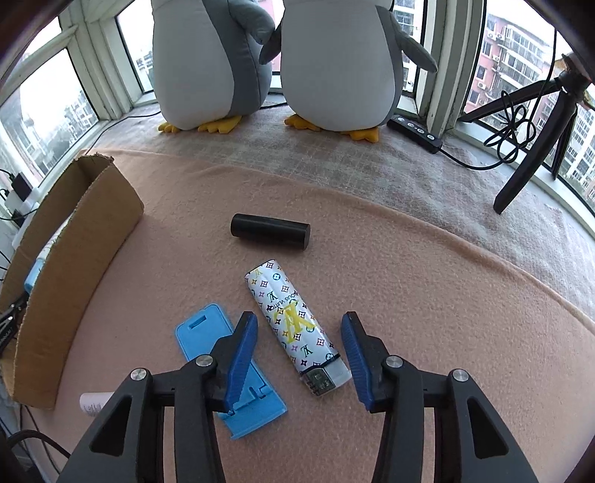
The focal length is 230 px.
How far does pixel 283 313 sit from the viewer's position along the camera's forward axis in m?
0.120

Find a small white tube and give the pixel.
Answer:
[95, 403]

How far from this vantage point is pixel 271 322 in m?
0.121

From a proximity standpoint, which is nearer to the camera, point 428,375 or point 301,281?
point 428,375

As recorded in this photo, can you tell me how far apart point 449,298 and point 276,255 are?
0.119m

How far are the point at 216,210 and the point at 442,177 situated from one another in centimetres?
20.8

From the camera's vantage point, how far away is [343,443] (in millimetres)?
92

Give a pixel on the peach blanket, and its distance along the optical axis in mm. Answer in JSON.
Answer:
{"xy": [428, 297], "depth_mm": 127}

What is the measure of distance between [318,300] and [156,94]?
1.144 ft

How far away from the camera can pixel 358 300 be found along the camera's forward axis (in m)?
0.131

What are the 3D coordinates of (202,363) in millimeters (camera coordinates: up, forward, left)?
(-39, 73, 36)

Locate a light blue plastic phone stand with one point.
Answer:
(208, 342)

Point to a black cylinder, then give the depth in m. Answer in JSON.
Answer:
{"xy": [270, 230], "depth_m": 0.143}

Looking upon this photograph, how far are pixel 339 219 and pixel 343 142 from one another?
0.105m

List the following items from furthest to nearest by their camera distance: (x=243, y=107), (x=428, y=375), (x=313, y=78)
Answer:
(x=243, y=107) > (x=313, y=78) > (x=428, y=375)

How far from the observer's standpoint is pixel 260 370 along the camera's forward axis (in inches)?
4.56

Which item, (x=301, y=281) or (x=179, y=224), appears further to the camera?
(x=179, y=224)

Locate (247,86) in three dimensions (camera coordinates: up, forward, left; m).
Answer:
(0.196, 0.203, 0.058)

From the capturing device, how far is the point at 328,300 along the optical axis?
0.133 metres

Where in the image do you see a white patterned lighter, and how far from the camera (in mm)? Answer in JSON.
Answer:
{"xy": [294, 327], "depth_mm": 117}

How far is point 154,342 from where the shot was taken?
4.94 inches

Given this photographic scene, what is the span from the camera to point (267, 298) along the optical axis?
0.412 ft
